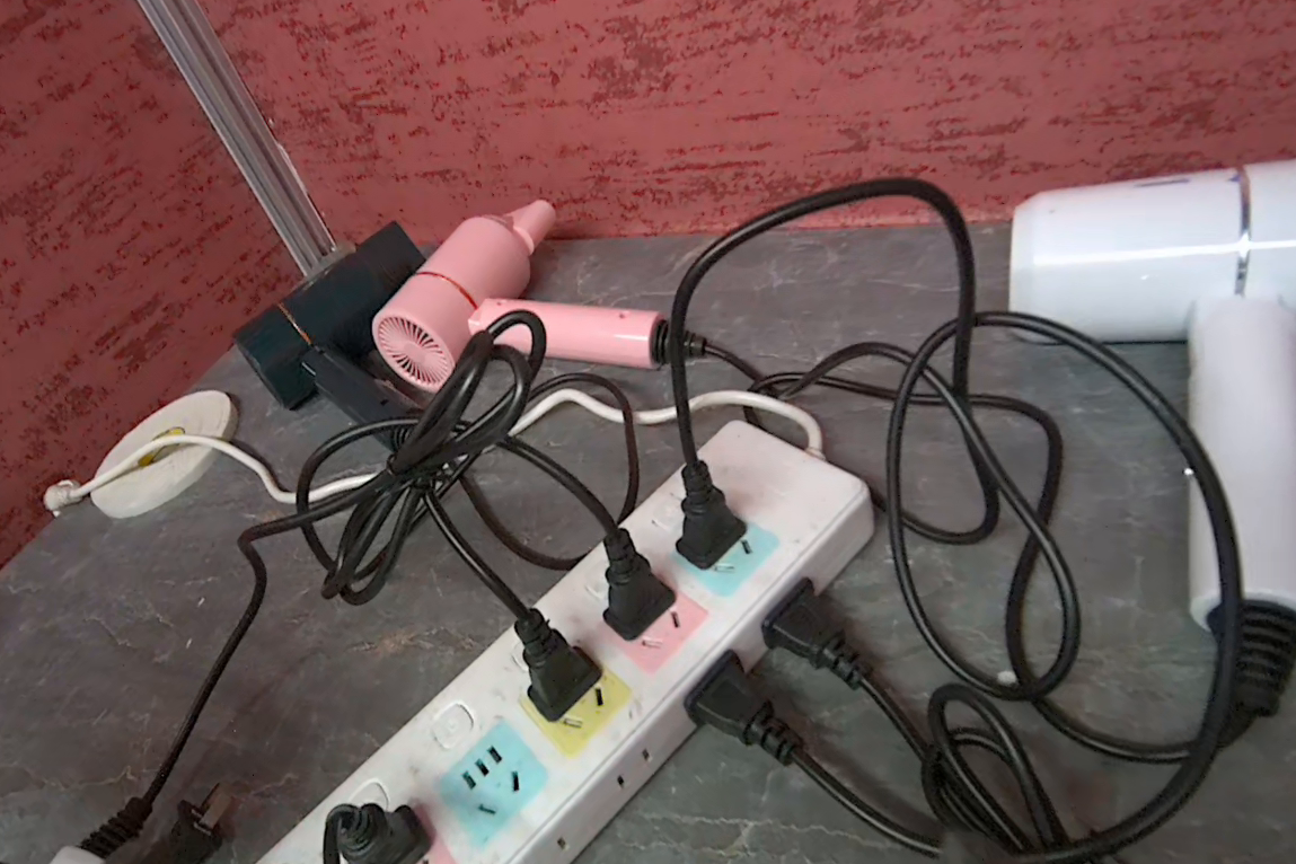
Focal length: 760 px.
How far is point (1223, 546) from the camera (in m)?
0.220
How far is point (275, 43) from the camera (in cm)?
68.3
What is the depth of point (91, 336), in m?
0.682
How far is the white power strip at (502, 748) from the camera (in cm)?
29.5
